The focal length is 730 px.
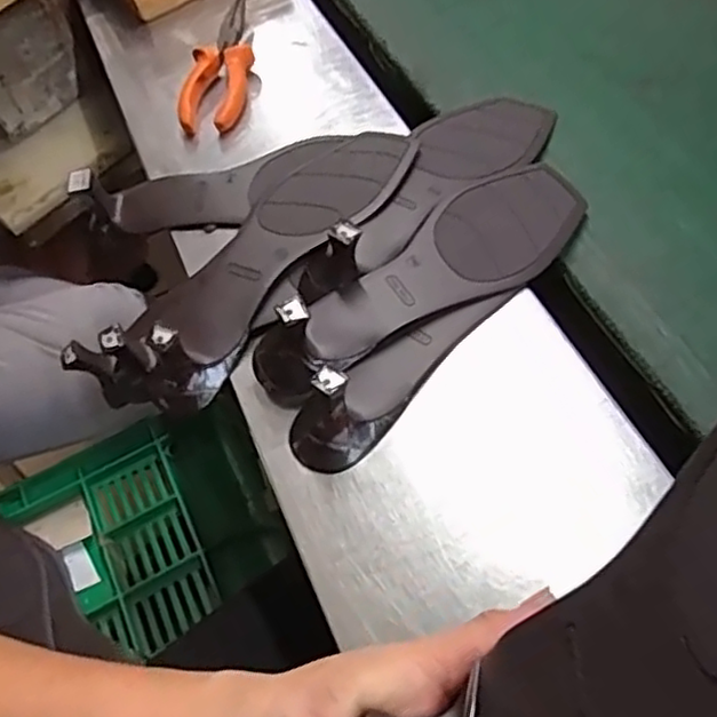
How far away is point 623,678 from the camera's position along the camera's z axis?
185 millimetres

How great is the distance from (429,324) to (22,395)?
39.7cm

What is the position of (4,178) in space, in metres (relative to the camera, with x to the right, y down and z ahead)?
(-0.373, -0.189, 0.777)

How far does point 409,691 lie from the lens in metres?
0.251

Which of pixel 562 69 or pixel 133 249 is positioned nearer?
pixel 562 69

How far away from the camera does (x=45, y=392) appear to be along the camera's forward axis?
65.1 cm

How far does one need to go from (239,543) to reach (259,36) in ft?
1.535

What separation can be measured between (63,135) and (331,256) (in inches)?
18.63

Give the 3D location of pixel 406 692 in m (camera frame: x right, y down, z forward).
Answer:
(0.017, 0.117, 0.250)

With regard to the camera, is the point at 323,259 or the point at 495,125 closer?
the point at 323,259

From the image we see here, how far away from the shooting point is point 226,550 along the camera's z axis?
667 millimetres

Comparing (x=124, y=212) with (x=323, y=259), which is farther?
(x=124, y=212)

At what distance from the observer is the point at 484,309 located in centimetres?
45.7

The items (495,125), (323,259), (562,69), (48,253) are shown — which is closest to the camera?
(323,259)

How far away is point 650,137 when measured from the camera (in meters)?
0.559

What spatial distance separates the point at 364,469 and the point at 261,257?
165 millimetres

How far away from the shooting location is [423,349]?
0.445 metres

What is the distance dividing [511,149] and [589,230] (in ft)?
0.290

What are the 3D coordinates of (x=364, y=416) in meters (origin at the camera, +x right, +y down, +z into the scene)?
(0.003, 0.034, 0.419)

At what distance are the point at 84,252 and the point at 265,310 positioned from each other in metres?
0.484

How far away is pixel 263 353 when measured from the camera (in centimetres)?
45.1

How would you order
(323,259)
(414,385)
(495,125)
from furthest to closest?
(495,125) → (323,259) → (414,385)

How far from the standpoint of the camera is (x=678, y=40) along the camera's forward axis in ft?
2.038
